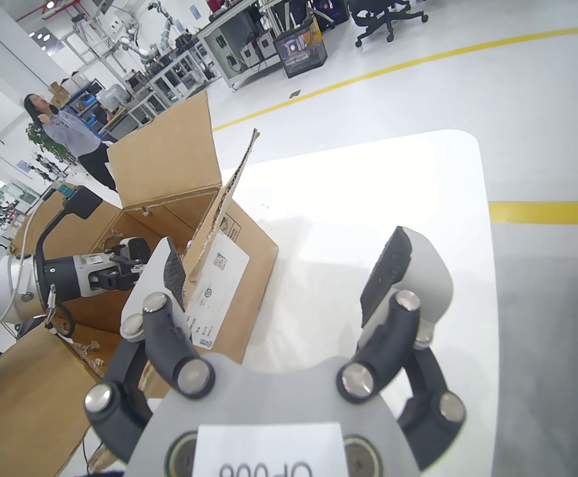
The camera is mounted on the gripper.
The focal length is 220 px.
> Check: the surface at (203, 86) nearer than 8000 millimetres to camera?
yes
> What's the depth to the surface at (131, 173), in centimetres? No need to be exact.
39
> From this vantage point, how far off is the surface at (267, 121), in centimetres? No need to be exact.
221
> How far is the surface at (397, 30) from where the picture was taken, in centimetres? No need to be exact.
199
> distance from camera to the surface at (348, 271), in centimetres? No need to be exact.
31
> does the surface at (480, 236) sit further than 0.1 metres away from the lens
yes
